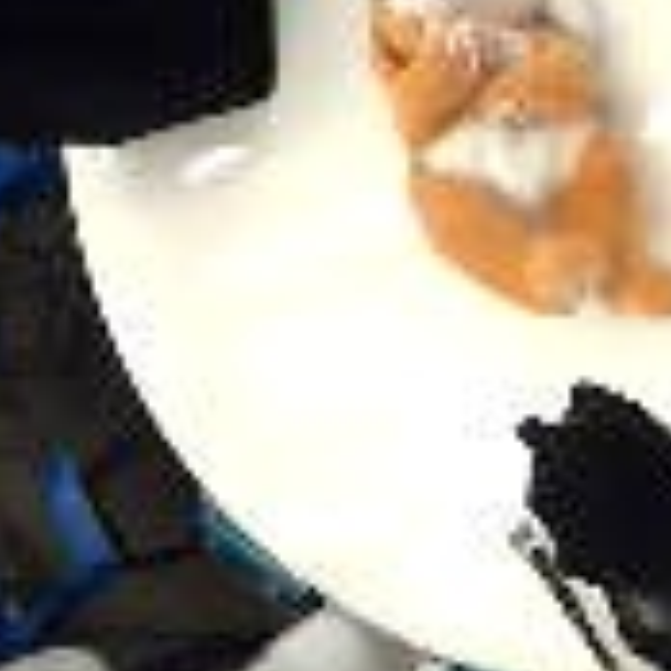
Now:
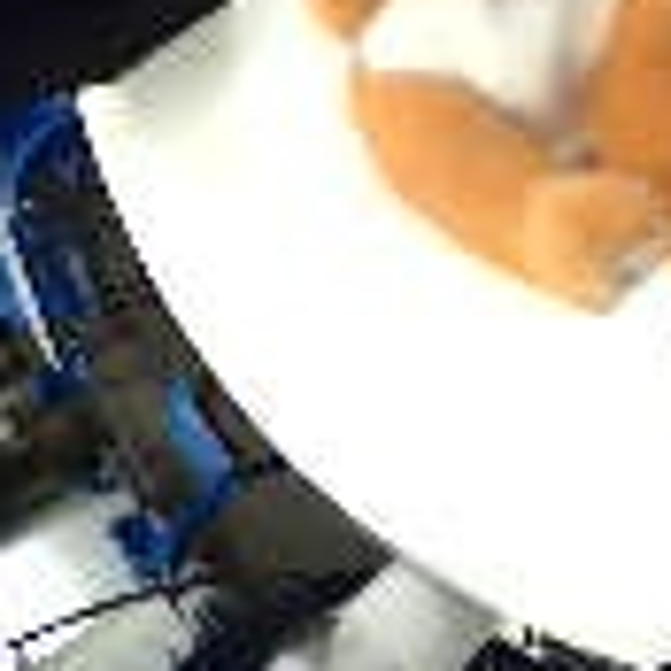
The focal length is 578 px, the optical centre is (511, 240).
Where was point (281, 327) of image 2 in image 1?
[249, 380]
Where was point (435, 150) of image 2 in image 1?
[468, 218]
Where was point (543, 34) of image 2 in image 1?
[538, 162]
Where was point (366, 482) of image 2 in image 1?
[305, 528]
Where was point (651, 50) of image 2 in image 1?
[598, 181]
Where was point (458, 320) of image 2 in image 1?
[427, 368]
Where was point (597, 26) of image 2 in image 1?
[569, 163]
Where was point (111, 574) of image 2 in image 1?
out of view
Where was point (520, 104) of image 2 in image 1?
[522, 198]
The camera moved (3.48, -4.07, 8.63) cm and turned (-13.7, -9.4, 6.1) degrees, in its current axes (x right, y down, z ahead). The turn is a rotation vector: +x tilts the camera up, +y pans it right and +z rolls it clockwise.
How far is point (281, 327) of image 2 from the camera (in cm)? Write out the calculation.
Same point in image 1: (249, 380)
Lens distortion: too large to triangulate
Estimated depth ≈ 38.7 cm
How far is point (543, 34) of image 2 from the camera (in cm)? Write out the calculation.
Same point in image 1: (538, 162)
Lens distortion: too large to triangulate
Estimated depth ≈ 12.7 cm
